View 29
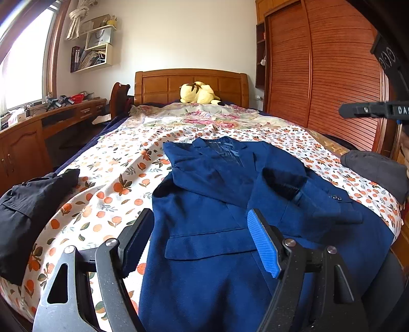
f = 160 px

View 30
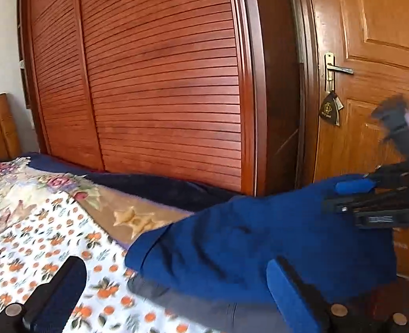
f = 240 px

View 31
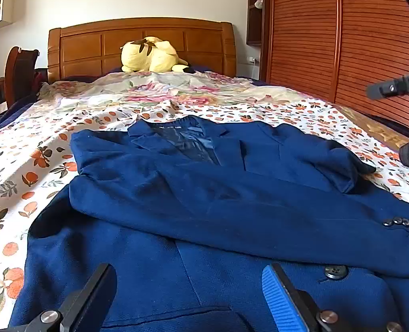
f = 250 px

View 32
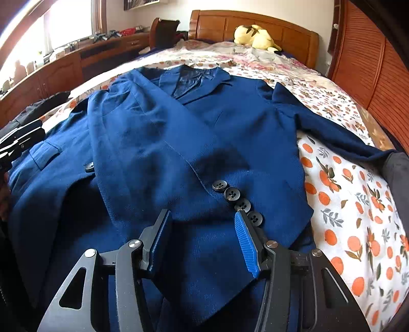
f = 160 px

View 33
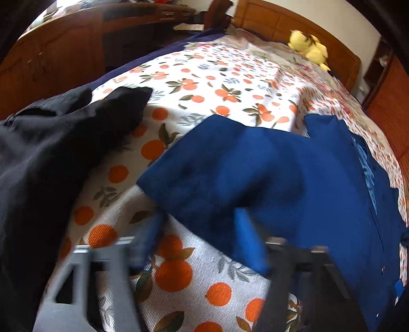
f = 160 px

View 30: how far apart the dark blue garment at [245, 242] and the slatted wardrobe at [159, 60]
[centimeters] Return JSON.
{"result_cm": 60.3}
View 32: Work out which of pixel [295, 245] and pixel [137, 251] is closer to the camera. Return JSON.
{"result": "pixel [137, 251]"}
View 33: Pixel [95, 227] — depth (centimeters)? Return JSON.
{"result_cm": 7.8}
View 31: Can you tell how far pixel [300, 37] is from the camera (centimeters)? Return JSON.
{"result_cm": 131.4}
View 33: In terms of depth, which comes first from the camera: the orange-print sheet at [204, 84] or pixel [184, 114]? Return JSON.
{"result": "pixel [184, 114]"}
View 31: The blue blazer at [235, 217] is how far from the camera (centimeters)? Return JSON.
{"result_cm": 23.8}
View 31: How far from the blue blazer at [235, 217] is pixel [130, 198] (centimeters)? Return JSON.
{"result_cm": 10.6}
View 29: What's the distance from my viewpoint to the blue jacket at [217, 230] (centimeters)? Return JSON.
{"result_cm": 22.3}
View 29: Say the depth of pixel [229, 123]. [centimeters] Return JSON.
{"result_cm": 104.3}
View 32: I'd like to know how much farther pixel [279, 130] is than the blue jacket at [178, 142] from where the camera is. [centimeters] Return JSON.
{"result_cm": 3.2}
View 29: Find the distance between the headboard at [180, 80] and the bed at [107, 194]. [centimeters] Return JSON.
{"result_cm": 181.9}
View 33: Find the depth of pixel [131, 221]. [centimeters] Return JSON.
{"result_cm": 9.4}
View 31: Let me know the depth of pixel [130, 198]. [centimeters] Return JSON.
{"result_cm": 23.8}
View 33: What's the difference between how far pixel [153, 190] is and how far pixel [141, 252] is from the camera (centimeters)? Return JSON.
{"result_cm": 3.9}
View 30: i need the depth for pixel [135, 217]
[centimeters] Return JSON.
{"result_cm": 59.7}
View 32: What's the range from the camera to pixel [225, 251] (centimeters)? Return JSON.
{"result_cm": 10.2}
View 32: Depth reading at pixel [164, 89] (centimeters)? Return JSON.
{"result_cm": 33.2}
